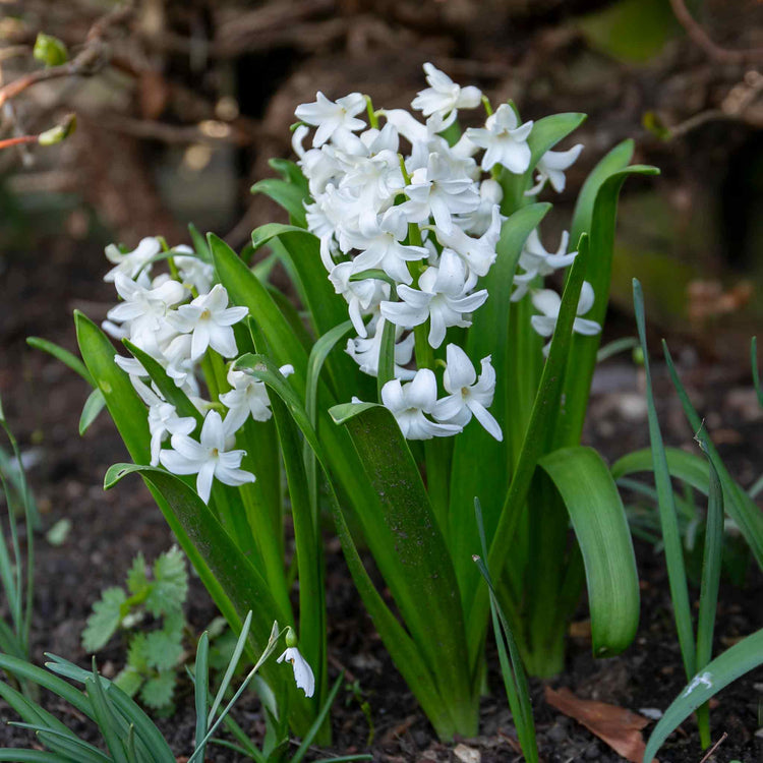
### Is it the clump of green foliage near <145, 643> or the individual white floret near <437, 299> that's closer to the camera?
Should be the individual white floret.

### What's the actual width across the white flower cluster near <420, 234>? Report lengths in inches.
3.4 in

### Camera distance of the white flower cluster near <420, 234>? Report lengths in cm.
45.7 cm or so.

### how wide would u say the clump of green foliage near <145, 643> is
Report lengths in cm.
It's about 4.1 cm across.

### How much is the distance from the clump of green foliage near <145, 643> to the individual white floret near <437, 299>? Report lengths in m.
I'd say 0.208 m.

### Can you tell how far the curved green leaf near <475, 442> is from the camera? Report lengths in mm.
About 490 mm.

